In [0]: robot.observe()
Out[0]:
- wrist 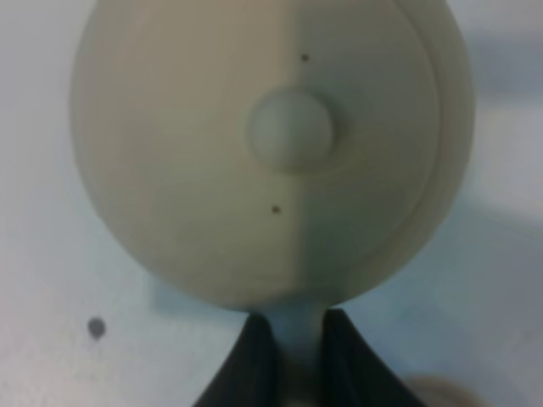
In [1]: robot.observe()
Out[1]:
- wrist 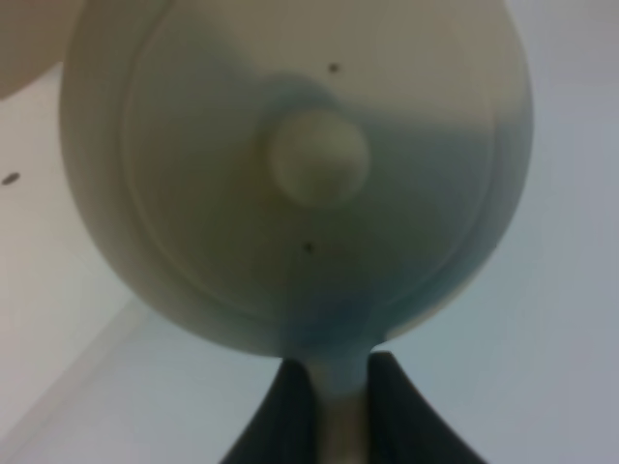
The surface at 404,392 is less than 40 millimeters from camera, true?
no
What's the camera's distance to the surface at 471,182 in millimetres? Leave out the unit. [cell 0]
247
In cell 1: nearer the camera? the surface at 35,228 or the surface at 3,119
surface at 3,119
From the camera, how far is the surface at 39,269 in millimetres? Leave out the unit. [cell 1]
289
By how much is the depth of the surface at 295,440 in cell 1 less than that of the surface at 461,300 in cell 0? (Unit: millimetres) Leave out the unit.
151
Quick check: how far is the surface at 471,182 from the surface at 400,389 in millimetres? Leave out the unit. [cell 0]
185
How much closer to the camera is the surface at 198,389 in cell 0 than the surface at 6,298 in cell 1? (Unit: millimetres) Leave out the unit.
70
